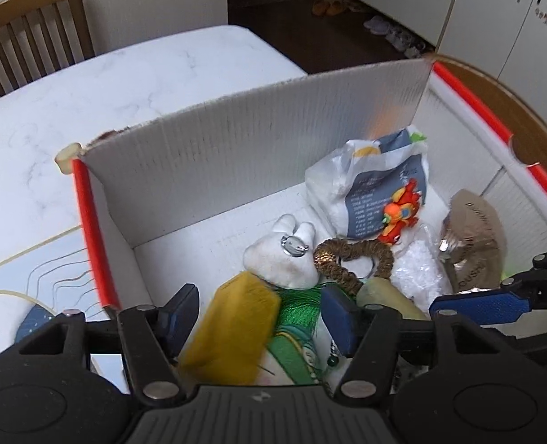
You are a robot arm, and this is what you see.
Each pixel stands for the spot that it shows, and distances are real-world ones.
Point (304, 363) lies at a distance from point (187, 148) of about 14.6 cm.
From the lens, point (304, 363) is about 17.8 cm away.
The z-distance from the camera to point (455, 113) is 23.8 cm.
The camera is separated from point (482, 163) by 23.3 cm.
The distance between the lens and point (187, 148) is 20.1 cm.
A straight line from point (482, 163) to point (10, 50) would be 120.1 cm long.
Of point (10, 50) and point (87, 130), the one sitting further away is point (10, 50).
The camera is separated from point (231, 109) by 19.4 cm.
